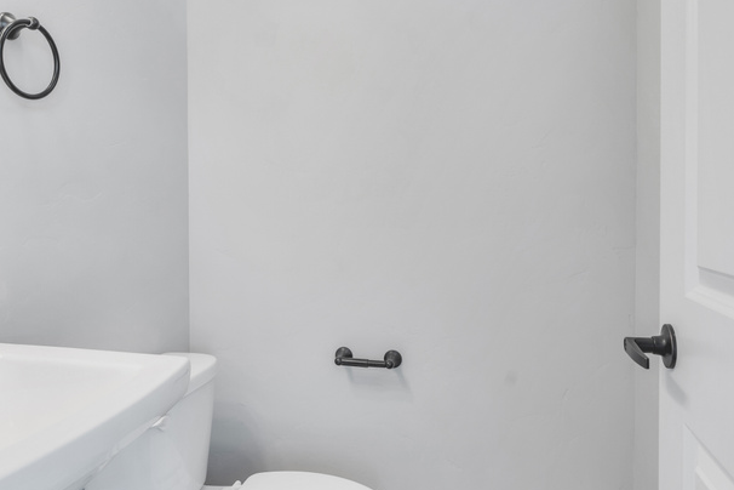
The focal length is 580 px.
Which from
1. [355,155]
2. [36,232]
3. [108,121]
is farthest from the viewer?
[355,155]

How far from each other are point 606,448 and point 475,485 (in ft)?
1.25

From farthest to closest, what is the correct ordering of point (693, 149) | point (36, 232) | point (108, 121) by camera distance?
1. point (108, 121)
2. point (36, 232)
3. point (693, 149)

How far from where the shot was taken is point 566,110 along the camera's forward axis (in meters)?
1.63

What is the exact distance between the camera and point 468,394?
1.73 m

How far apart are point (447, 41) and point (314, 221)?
66 centimetres

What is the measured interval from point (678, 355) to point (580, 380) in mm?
963

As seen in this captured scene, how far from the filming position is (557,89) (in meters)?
1.63

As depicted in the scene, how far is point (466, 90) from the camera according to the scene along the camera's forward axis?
168 cm

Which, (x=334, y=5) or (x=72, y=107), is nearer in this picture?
(x=72, y=107)

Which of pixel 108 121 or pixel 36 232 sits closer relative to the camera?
pixel 36 232

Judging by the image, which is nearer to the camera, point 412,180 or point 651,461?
point 651,461

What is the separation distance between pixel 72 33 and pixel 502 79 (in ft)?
3.73

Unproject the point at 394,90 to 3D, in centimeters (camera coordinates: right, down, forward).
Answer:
(8, -46, 171)

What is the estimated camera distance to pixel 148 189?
165 cm

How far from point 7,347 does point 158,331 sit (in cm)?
69

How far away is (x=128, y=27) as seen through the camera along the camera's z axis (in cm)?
155

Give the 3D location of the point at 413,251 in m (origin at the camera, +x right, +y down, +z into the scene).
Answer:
(0.14, 0.02, 1.74)

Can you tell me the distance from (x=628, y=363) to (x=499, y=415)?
378 mm

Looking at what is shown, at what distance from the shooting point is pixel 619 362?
1643 mm

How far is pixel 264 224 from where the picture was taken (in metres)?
1.82

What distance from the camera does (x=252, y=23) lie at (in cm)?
178

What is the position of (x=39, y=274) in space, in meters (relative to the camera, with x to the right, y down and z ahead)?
(-0.73, 0.07, 1.26)
